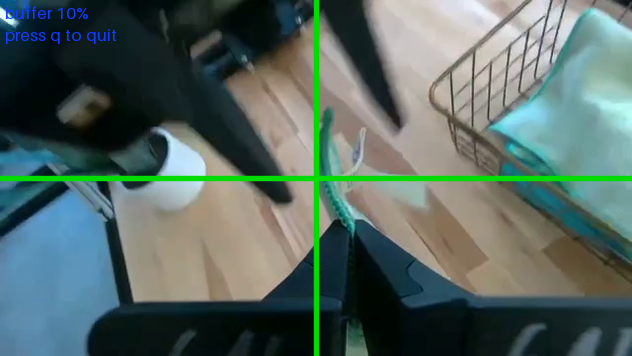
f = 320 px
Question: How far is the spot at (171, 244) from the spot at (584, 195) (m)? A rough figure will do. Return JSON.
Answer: {"answer_m": 0.48}

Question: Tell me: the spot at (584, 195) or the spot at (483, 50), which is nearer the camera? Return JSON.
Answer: {"answer": "spot at (584, 195)"}

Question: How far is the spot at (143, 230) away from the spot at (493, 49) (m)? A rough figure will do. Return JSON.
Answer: {"answer_m": 0.54}

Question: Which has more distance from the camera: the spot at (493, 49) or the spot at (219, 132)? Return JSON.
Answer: {"answer": "spot at (493, 49)"}

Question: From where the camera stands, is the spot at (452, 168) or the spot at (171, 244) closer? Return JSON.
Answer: {"answer": "spot at (452, 168)"}

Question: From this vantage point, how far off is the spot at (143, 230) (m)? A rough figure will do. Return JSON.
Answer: {"answer_m": 0.46}

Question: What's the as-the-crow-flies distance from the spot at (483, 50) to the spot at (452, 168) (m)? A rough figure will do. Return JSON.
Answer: {"answer_m": 0.17}

